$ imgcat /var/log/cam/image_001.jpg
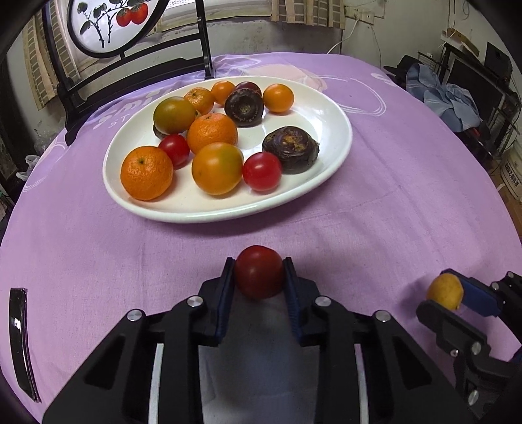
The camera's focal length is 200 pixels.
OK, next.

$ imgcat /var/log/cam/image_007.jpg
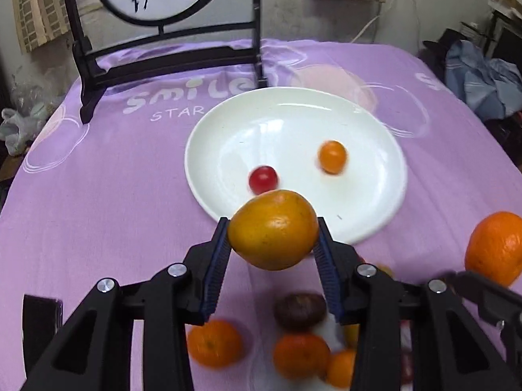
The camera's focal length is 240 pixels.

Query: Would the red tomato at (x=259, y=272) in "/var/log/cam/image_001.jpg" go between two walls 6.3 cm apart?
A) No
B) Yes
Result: B
